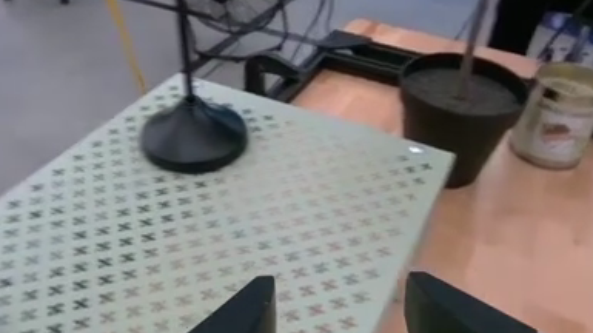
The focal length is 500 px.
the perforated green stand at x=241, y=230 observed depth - 10.2 inches.
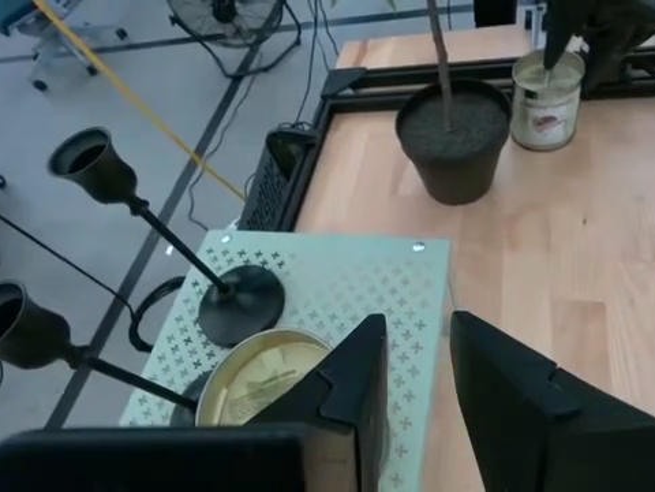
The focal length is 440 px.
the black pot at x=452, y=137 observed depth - 17.4 inches.
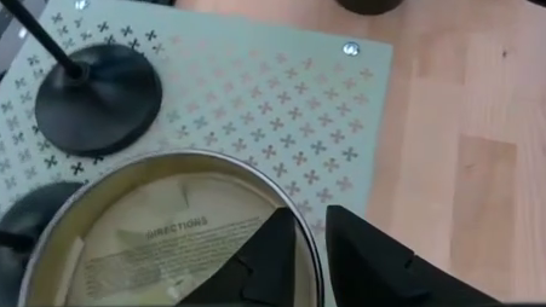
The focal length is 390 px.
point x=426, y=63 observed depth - 14.5 inches.
